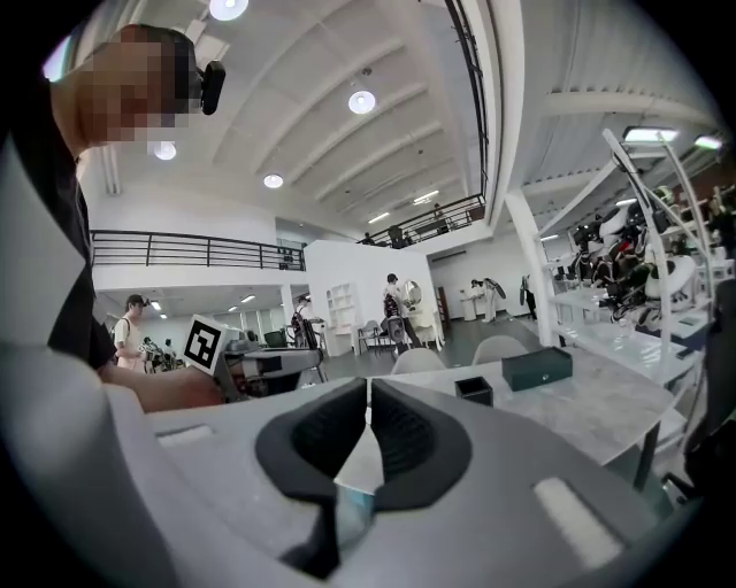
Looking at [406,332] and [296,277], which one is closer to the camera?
[406,332]

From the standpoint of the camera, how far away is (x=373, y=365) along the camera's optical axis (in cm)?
328.8

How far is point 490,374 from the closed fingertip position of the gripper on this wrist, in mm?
833

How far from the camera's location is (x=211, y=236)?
12.198ft

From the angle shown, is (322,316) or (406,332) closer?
(406,332)

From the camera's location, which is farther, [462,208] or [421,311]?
[462,208]

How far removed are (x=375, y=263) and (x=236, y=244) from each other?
410.9cm

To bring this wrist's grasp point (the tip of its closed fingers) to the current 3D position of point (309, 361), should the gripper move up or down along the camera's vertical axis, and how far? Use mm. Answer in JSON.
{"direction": "down", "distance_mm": 44}

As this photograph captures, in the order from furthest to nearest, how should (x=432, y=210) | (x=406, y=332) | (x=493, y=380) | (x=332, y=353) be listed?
(x=432, y=210) > (x=332, y=353) > (x=406, y=332) > (x=493, y=380)

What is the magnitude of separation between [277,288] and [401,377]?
552.0 centimetres

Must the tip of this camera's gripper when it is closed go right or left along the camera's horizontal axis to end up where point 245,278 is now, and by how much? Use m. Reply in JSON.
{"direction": "left", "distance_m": 3.499}

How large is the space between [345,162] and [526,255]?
20.130 ft

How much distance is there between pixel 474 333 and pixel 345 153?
6760 millimetres

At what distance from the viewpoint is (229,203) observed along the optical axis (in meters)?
4.194

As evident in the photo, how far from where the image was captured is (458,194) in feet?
21.708

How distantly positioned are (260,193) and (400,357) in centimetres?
681.8

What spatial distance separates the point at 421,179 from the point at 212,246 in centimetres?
780.7

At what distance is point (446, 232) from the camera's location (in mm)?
5113

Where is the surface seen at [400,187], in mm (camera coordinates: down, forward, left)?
(-4545, 6686, -1370)

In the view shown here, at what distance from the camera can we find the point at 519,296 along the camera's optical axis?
4487 mm

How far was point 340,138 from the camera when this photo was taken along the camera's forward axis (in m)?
4.234

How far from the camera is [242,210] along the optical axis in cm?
449.5

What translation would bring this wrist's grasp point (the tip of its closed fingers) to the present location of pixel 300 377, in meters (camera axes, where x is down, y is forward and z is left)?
(0.073, 0.129, 0.095)

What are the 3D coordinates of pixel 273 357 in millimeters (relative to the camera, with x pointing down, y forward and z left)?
(87, 210, 130)

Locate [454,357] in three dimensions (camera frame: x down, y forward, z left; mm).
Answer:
(1109, 2709, -1482)

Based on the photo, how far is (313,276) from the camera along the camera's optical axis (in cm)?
548.3

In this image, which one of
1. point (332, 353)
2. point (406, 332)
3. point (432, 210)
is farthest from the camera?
point (432, 210)
